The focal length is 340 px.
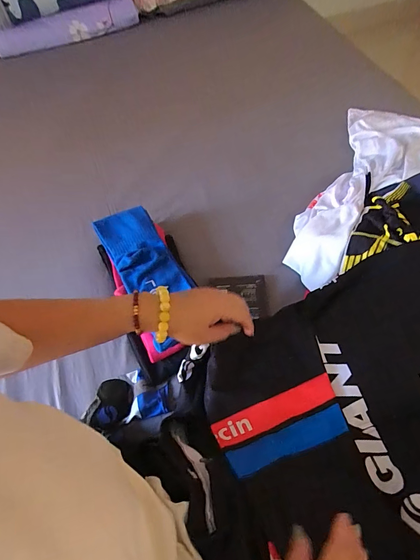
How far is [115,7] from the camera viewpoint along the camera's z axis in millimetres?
1221

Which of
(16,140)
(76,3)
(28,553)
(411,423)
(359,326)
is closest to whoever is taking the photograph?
(28,553)

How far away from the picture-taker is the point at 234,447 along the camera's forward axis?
43.1cm

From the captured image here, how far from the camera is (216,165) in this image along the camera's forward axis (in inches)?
50.92

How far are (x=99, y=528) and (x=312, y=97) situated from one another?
1.24 meters

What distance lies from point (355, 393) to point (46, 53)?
1415 millimetres

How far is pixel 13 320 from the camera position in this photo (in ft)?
1.24

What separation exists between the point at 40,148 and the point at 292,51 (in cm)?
104.7

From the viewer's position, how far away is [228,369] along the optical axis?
508 mm

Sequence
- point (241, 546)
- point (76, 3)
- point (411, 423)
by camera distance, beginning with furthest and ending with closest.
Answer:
1. point (76, 3)
2. point (411, 423)
3. point (241, 546)

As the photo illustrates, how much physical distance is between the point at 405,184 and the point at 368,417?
1.546ft

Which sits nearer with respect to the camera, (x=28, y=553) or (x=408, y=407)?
(x=28, y=553)

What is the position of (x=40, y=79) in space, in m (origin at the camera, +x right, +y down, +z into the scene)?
(-0.606, -0.718, 1.276)

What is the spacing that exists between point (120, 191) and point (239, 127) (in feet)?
1.86

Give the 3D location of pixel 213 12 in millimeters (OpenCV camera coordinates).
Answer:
(18, -998, 1288)

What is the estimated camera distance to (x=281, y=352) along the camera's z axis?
520 millimetres

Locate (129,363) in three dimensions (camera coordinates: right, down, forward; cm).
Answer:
(-13.5, 14.3, 57.4)

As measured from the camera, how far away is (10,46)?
1296mm

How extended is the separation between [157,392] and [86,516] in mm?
329

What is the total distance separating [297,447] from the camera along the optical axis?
0.43 meters

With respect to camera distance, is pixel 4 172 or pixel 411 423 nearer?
pixel 411 423

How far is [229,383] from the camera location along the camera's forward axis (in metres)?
0.50

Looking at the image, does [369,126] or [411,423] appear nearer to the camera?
[411,423]
